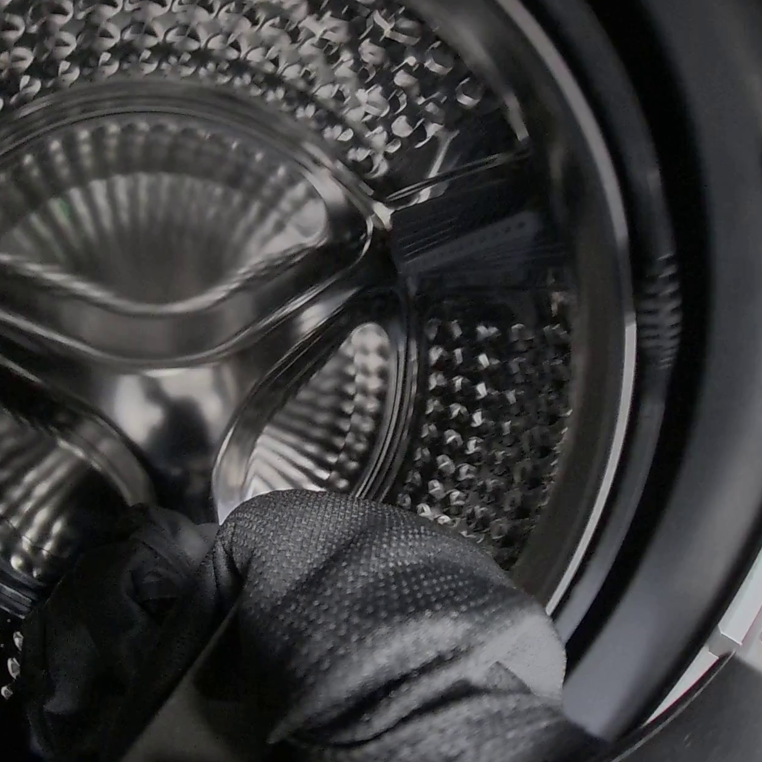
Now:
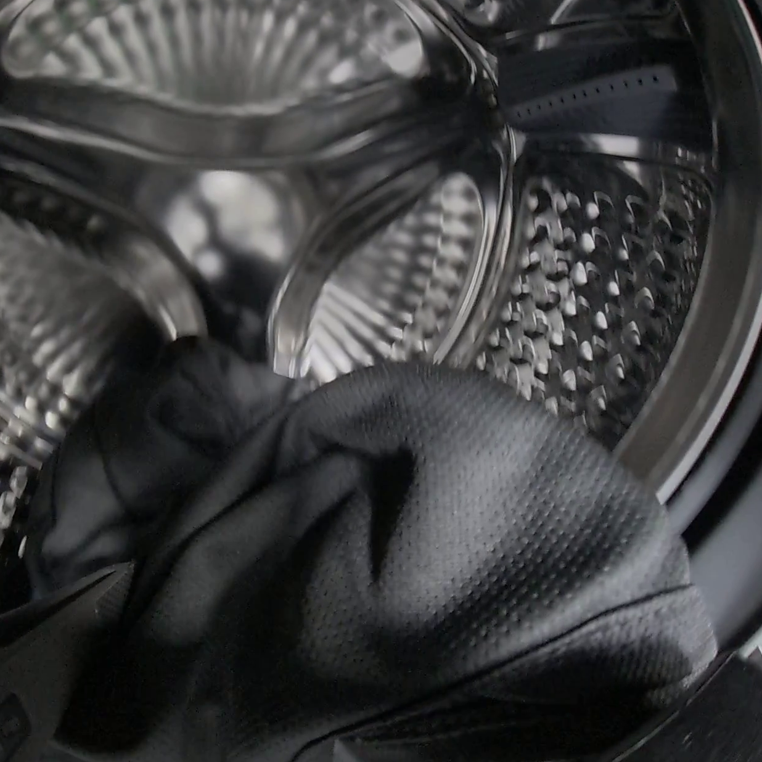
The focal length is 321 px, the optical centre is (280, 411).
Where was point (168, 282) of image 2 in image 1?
[120, 456]
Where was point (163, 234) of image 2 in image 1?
[112, 418]
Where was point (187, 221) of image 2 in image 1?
[132, 402]
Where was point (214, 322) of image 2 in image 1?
[163, 490]
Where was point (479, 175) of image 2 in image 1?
[385, 316]
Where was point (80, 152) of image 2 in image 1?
[36, 343]
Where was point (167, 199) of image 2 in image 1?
[114, 385]
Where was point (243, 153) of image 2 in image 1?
[175, 344]
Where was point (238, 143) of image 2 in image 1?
[170, 336]
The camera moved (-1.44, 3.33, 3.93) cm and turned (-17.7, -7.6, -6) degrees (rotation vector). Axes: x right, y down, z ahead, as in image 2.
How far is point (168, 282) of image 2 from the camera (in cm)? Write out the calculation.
Same point in image 1: (120, 456)
Lens distortion: too large to triangulate
Estimated depth ≈ 18.6 cm
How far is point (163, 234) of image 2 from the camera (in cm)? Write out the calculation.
Same point in image 1: (112, 418)
Lens distortion: too large to triangulate
Estimated depth ≈ 17.0 cm
